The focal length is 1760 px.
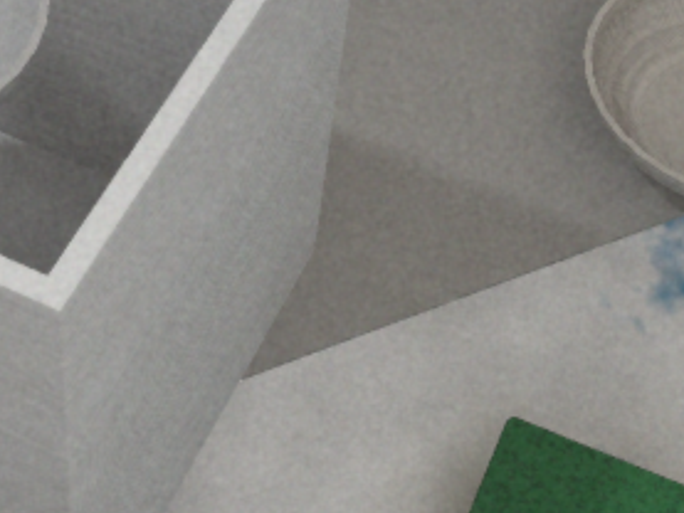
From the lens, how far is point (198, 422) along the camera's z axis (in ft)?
2.111

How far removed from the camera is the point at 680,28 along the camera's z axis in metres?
0.800

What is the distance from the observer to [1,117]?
733 millimetres

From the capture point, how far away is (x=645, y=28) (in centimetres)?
79.3

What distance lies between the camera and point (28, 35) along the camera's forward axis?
0.570 m
